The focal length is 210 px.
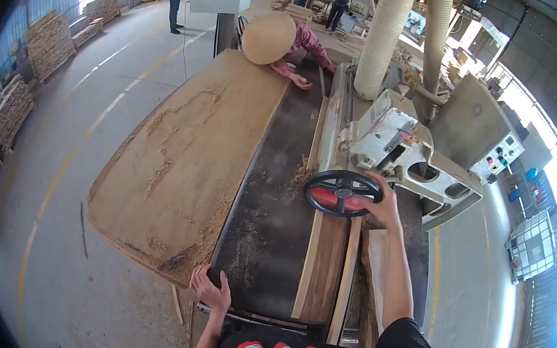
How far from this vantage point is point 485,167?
1.883ft

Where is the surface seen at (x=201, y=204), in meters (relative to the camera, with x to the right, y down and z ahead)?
(-0.267, 0.107, 0.687)

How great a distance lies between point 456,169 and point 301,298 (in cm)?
80.5

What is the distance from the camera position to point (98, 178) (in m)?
0.616

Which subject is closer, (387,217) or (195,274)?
(387,217)

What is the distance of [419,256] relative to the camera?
2.354ft

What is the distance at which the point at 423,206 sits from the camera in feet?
2.788

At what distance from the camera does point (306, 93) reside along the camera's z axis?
3.610 ft

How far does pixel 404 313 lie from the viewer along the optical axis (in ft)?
1.060

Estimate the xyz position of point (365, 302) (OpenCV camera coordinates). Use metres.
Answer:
(0.293, 0.443, 0.571)

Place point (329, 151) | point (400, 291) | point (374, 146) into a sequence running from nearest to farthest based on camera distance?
1. point (400, 291)
2. point (374, 146)
3. point (329, 151)

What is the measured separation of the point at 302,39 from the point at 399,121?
1.042 metres

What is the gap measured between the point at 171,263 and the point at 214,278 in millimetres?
150

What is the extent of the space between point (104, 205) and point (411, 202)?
1307mm

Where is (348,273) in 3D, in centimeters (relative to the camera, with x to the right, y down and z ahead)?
(22.0, 31.8, 58.8)

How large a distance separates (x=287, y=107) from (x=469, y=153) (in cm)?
93.9

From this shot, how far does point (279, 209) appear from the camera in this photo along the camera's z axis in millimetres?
728

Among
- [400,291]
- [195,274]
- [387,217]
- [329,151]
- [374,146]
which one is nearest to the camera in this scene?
[400,291]

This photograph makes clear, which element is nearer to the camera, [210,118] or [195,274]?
[195,274]

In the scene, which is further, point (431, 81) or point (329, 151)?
point (431, 81)

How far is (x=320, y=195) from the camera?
28.10 inches

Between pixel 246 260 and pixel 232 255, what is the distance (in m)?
0.046

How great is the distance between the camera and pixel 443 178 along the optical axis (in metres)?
0.655
